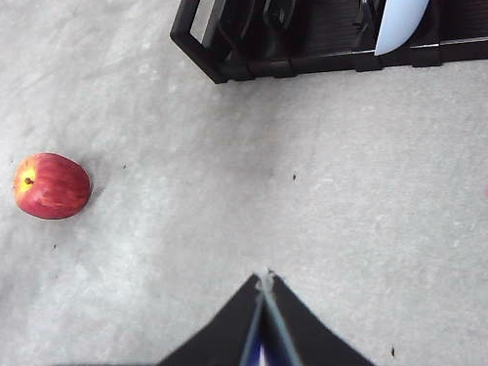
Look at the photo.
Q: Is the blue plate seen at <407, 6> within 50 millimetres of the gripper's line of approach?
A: no
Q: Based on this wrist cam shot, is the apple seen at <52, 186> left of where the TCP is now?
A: yes
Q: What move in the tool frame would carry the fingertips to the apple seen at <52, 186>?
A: 22.6 centimetres left, 8.3 centimetres down, 32.0 centimetres forward
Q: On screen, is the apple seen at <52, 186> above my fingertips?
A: yes
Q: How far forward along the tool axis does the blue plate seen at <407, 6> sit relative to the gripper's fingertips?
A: 18.4 centimetres
